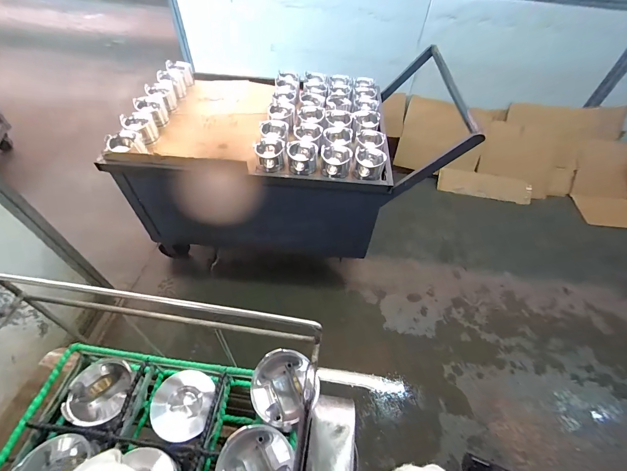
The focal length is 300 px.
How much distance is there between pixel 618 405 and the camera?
4.323 ft

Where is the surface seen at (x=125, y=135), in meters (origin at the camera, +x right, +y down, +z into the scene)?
(-0.706, -0.377, 1.118)

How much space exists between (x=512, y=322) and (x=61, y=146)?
3.056 m

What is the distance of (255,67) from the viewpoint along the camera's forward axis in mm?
2058

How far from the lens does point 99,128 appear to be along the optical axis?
2.178 m

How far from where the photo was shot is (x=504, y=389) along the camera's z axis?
4.255ft

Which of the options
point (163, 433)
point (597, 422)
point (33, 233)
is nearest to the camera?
point (163, 433)

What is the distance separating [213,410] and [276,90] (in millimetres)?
1259

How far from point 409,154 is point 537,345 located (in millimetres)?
1315

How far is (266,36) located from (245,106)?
2.956 ft

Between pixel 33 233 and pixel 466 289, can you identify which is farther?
pixel 466 289

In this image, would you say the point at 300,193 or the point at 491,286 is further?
the point at 491,286

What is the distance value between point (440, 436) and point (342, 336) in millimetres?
549

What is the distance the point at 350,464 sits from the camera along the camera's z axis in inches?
21.57

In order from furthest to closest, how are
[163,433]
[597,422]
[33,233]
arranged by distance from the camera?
[597,422]
[33,233]
[163,433]

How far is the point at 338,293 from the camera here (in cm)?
147.8

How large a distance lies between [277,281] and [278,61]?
1.501 m

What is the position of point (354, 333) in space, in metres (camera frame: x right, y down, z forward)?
(0.200, 0.475, 1.442)

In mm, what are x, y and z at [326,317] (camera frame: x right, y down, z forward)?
(66, 406, 1469)

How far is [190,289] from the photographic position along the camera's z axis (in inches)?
61.64

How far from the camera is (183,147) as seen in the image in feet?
3.963

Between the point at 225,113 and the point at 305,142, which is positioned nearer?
the point at 305,142

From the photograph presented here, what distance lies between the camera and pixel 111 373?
60.2 centimetres
